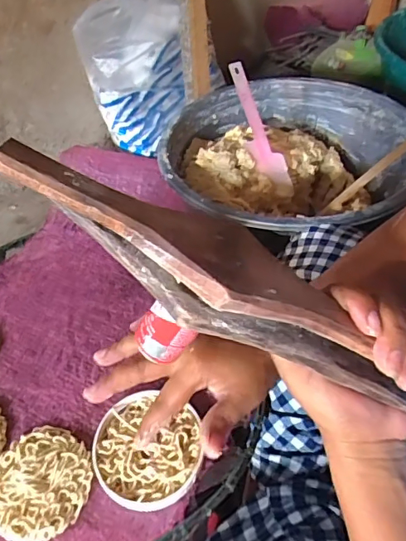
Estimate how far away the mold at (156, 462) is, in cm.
38.8
